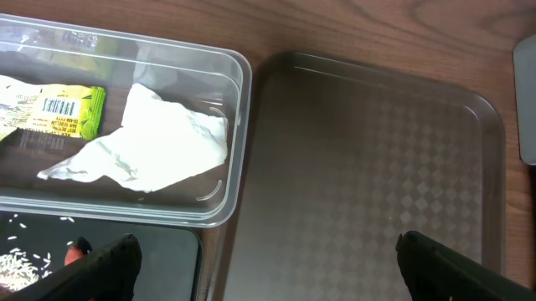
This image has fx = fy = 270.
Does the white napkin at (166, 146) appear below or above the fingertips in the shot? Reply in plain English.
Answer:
In the shot, the white napkin at (166, 146) is above the fingertips.
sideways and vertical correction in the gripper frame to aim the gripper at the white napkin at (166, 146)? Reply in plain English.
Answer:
Go 10.2 cm to the left and 4.1 cm down.
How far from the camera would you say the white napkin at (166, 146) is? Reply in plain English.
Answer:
Close to 26.7 cm.
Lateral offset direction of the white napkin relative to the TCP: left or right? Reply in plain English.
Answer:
Left, judging by the image.
